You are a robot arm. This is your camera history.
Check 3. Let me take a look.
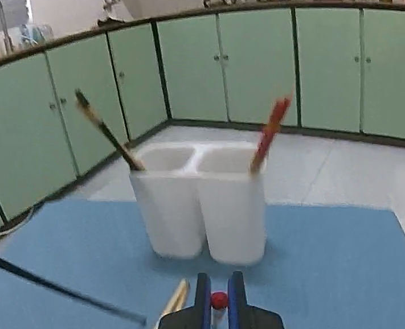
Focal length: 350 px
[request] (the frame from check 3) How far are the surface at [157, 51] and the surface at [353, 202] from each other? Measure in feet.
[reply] 5.2
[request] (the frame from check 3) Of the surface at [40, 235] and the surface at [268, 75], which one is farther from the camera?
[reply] surface at [268, 75]
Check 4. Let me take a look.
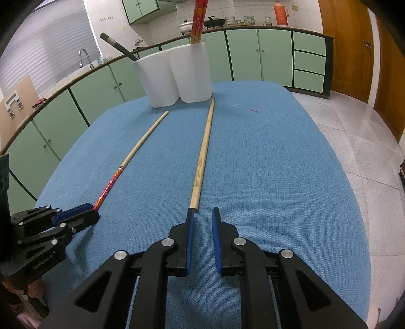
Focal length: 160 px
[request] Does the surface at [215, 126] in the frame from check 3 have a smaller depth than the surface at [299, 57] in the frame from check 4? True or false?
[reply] False
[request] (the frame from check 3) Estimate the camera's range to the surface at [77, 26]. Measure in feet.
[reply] 7.3
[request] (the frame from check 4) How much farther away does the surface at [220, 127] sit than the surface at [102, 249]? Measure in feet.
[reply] 0.3
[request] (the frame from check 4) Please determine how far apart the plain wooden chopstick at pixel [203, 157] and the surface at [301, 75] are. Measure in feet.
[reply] 5.8
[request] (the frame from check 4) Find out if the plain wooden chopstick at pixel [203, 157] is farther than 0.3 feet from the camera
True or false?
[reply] True
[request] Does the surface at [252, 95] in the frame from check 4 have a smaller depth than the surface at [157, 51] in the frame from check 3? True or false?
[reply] True
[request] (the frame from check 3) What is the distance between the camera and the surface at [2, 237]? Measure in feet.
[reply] 4.6
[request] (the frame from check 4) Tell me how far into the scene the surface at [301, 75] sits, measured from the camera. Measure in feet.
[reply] 3.8
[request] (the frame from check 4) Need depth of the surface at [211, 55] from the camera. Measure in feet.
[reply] 4.8
